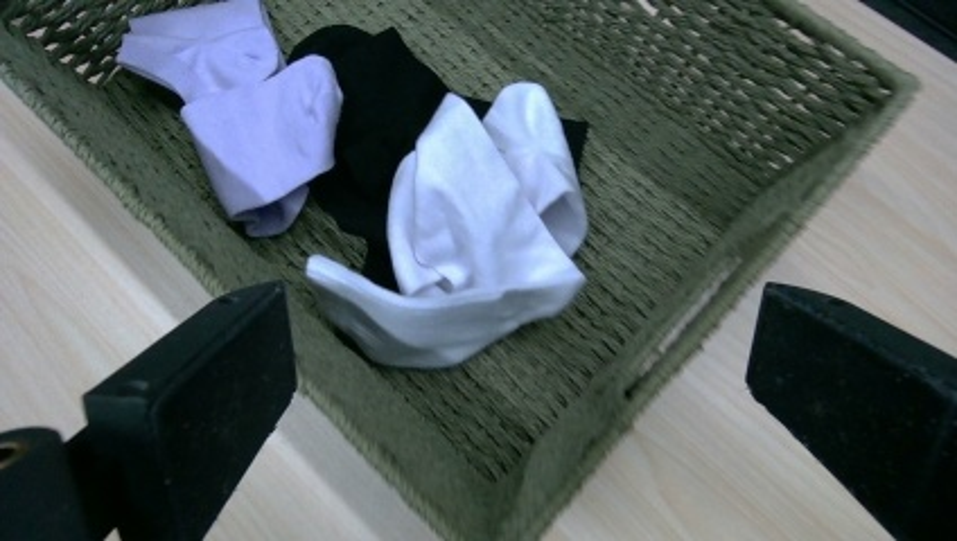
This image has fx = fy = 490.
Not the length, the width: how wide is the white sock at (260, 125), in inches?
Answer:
About 3.0 inches across.
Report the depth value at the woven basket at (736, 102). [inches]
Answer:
The camera is 10.8 inches from the woven basket at (736, 102).
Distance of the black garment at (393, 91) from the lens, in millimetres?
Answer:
I'd say 306 millimetres.
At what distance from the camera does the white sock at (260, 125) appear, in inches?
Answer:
Roughly 11.6 inches.
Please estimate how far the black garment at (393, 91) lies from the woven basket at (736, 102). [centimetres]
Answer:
Around 20.1 centimetres, point to point.
